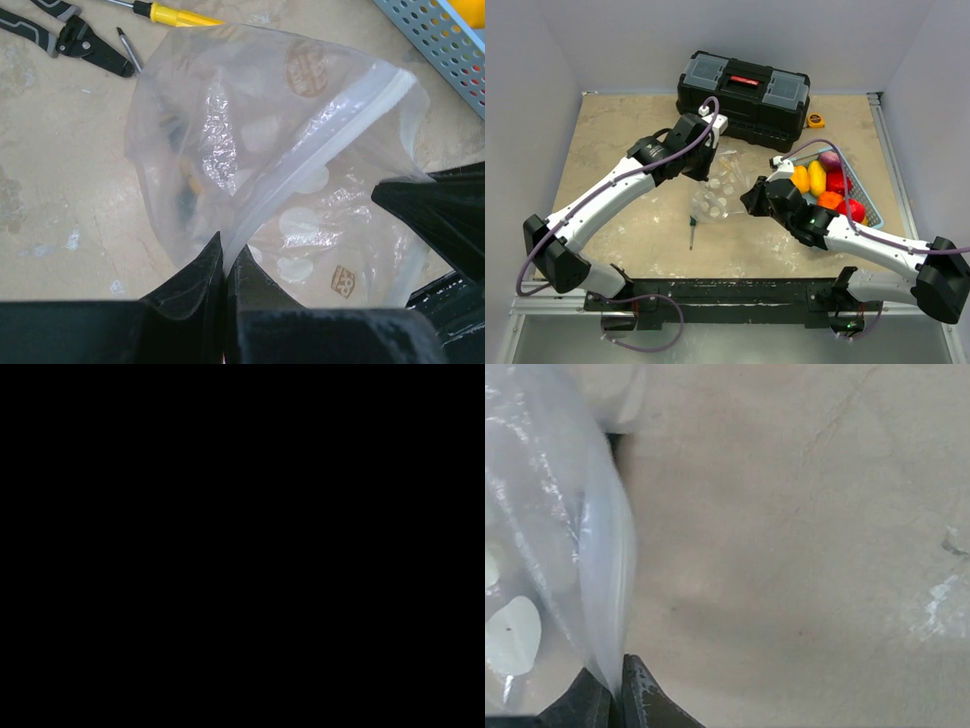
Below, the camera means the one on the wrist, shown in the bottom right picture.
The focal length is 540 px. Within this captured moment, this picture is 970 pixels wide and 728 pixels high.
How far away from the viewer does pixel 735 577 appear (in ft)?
0.95

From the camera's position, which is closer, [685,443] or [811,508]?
[811,508]

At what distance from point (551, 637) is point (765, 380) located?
0.635 feet

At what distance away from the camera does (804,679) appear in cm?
26.8

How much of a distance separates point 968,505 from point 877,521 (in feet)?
0.12

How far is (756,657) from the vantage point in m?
0.28

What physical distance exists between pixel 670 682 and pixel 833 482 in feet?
0.43

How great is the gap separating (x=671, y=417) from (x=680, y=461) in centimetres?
2.9

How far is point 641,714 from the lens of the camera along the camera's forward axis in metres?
0.09

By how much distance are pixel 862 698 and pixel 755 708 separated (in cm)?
5.0

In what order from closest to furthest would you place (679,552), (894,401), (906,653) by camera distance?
(906,653) → (894,401) → (679,552)

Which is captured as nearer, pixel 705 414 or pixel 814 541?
pixel 814 541

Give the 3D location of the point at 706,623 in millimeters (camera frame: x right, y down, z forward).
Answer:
(-12, 41, 289)

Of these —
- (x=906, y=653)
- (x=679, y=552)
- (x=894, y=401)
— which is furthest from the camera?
(x=679, y=552)

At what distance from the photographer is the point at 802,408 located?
0.962 feet

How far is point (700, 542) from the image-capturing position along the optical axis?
11.75 inches

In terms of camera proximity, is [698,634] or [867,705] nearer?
[867,705]

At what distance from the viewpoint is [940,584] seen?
0.26m

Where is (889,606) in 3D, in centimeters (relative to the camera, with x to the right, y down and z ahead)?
(7.1, 2.7, 26.2)

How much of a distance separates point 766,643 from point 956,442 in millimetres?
127

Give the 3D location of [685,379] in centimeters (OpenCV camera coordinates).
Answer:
(-2.6, -9.9, 32.2)

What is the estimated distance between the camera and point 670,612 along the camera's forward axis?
0.976 feet

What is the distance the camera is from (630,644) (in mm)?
302
